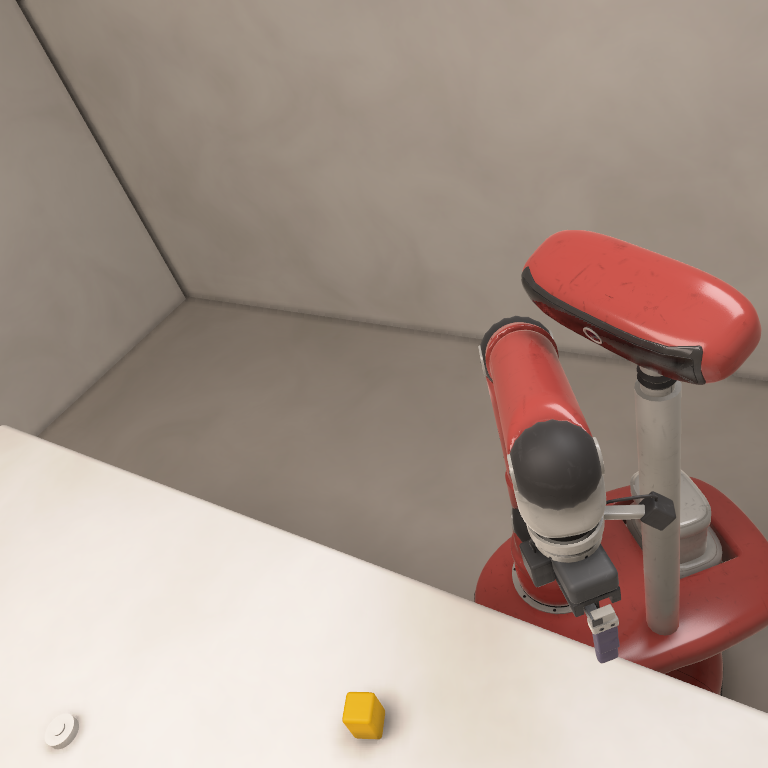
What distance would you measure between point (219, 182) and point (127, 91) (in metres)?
0.464

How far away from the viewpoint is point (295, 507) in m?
2.182

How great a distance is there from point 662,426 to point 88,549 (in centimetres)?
99.4

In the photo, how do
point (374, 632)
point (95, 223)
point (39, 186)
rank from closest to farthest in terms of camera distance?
point (374, 632)
point (39, 186)
point (95, 223)

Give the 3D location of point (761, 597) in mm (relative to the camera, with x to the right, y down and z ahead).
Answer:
(630, 357, 1143)

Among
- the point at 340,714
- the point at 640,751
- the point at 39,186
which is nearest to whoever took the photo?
the point at 640,751

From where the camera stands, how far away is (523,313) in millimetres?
2342

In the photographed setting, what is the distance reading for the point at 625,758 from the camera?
76.1 cm

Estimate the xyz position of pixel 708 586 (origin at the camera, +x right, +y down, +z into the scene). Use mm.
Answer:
(557, 348, 1175)

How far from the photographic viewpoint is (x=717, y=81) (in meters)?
1.549

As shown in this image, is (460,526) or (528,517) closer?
(528,517)

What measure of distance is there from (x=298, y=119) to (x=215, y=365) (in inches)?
43.66

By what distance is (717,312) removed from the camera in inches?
23.60

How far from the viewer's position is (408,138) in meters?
2.085

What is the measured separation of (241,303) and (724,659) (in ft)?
7.956

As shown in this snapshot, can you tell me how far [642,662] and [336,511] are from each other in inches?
45.47

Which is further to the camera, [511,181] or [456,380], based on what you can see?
[456,380]

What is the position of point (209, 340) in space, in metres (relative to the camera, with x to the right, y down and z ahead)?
(-0.780, -0.194, 3.058)

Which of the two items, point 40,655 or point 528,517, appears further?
point 40,655

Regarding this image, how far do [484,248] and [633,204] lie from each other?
513 millimetres

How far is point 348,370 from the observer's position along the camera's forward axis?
262.3 centimetres

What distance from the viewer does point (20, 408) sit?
110.19 inches

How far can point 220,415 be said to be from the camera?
2637mm
